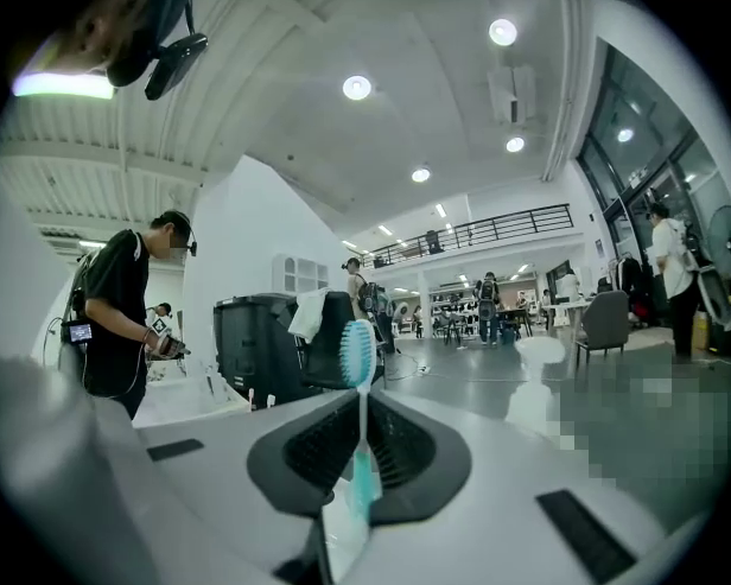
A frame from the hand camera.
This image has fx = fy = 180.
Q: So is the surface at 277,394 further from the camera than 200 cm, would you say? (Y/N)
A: N
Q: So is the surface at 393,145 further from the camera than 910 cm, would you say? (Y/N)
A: N
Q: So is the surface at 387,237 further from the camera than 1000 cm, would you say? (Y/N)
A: N
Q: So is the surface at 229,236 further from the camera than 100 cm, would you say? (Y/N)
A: Y
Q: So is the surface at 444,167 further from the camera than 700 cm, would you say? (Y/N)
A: N
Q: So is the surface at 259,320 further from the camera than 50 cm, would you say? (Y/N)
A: Y
